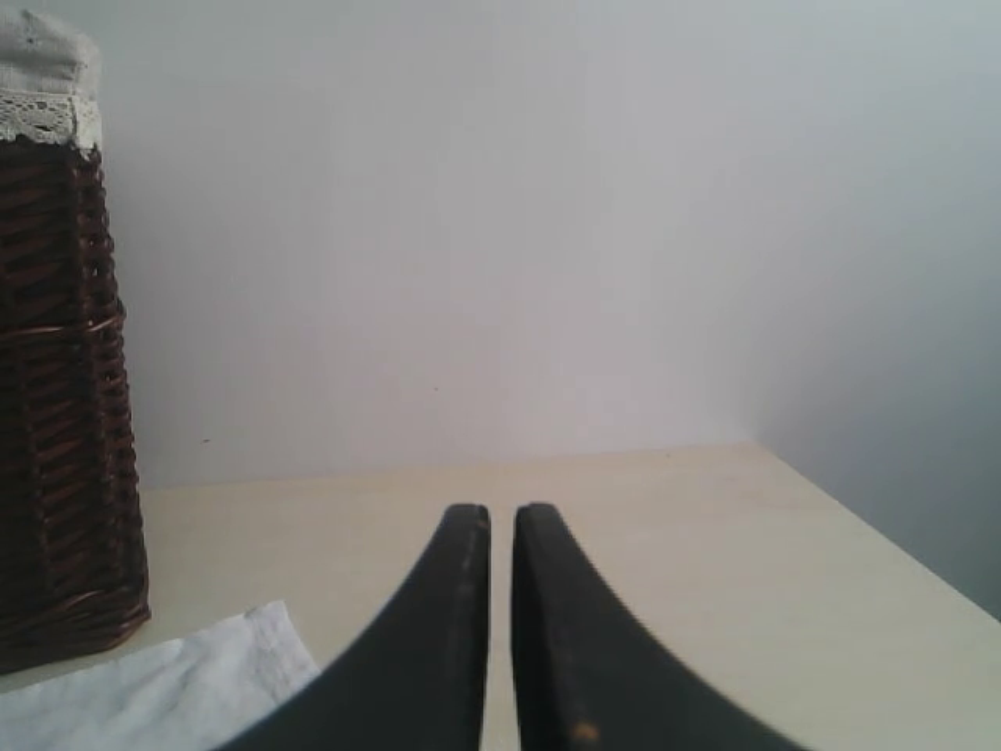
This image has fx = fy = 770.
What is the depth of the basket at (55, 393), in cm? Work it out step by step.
Real size ~ 37.6 cm
Edge pixels: (75, 30), (75, 656)
Size in the image = 656 - 30 = 626 px
Distance = focal length * real size / size in the image = 770 * 37.6 / 626 = 46.2 cm
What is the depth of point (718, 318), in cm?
77.8
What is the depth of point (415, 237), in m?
0.697
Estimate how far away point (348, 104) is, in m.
0.649
